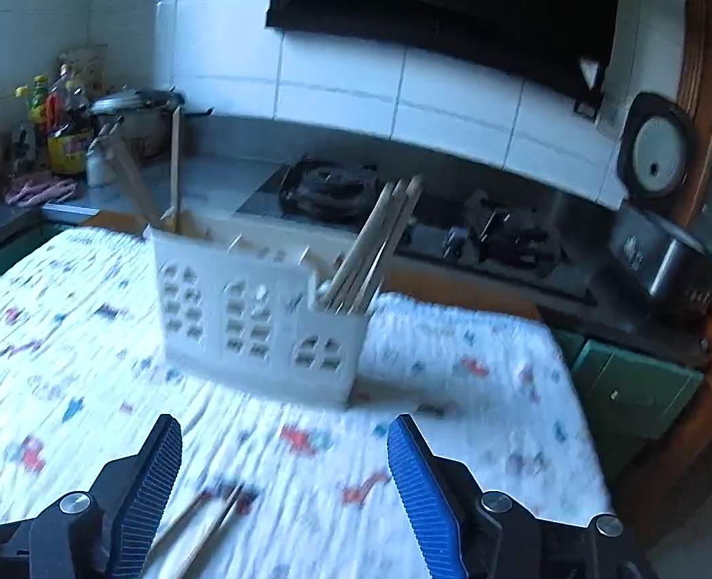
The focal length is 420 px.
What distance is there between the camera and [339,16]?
885 mm

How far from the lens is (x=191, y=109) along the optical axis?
1079mm

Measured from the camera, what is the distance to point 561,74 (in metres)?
0.89

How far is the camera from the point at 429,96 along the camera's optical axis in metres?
1.02

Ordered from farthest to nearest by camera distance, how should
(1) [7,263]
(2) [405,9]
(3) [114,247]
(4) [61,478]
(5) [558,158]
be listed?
1. (5) [558,158]
2. (2) [405,9]
3. (1) [7,263]
4. (3) [114,247]
5. (4) [61,478]

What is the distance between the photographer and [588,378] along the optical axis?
72.3 centimetres

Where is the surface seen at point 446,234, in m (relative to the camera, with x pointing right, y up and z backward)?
(0.194, 0.117, -0.869)

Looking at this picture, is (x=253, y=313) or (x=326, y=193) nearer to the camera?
(x=253, y=313)

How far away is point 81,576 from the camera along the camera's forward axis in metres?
0.04

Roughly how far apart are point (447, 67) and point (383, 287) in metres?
0.73

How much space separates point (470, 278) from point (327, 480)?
50.3 centimetres

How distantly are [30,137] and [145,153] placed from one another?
323 millimetres

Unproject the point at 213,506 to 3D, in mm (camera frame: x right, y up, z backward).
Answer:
(-98, -156, -257)

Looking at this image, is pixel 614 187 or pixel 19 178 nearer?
pixel 19 178

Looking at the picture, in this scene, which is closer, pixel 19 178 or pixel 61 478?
pixel 61 478

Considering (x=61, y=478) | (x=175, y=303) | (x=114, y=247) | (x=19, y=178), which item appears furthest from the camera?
(x=19, y=178)

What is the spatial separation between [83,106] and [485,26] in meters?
1.01

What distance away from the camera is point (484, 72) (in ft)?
3.19

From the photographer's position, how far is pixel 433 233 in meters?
0.86

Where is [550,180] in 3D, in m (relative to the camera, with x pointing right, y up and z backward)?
(0.573, 0.318, -1.092)

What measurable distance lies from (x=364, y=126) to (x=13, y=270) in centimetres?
91.8

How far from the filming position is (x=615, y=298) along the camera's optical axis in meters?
0.81

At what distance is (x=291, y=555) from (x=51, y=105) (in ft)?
3.48
